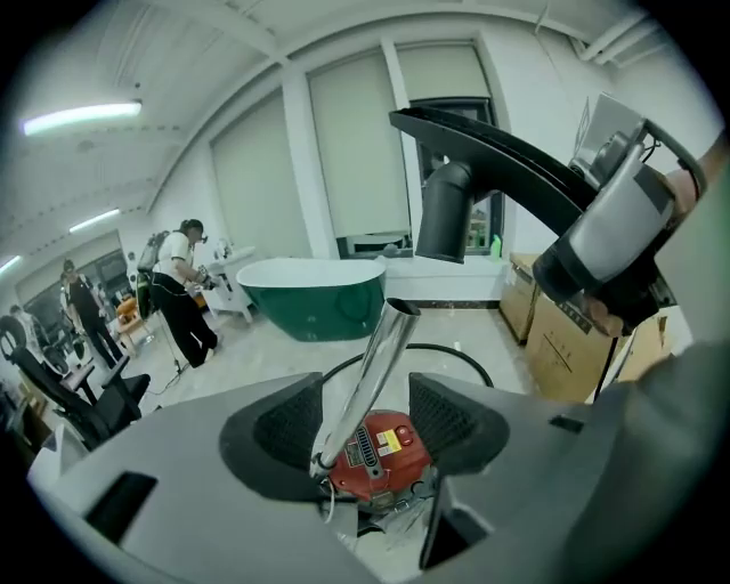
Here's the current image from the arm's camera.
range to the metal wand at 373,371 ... 0.15 m
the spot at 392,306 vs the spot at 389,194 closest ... The spot at 392,306
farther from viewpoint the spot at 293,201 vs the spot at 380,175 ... The spot at 293,201
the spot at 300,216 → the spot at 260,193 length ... 0.62 m
